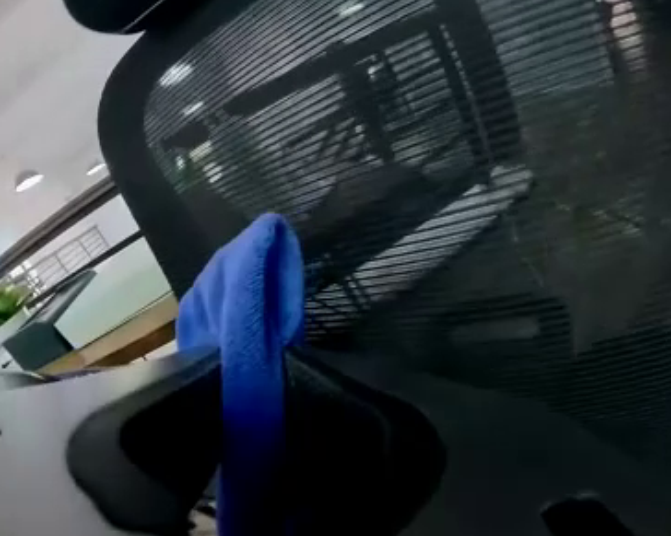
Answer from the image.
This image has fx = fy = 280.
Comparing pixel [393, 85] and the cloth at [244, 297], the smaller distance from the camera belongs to the cloth at [244, 297].
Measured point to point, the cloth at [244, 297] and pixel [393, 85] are 0.116 metres apart.
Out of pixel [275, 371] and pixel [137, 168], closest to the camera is pixel [275, 371].
